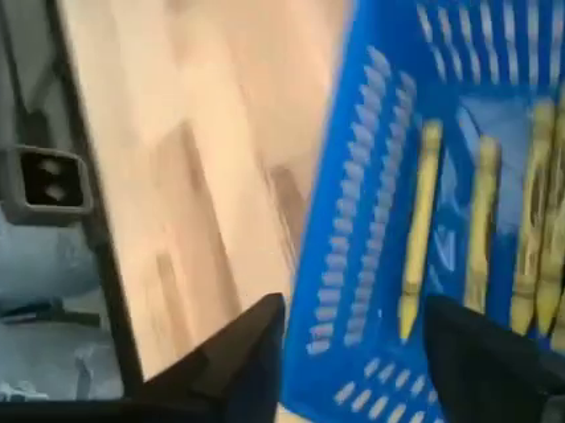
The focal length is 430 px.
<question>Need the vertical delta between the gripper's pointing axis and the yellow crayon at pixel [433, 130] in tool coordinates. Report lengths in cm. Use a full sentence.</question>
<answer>The gripper's vertical error to the yellow crayon at pixel [433, 130], expressed in its own frame, is 3.5 centimeters up.</answer>
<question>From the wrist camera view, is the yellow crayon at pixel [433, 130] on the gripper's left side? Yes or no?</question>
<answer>no</answer>
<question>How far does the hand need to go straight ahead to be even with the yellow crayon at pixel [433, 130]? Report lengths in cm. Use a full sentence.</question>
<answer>To be level with the yellow crayon at pixel [433, 130], the gripper must still advance 9.0 centimeters.</answer>
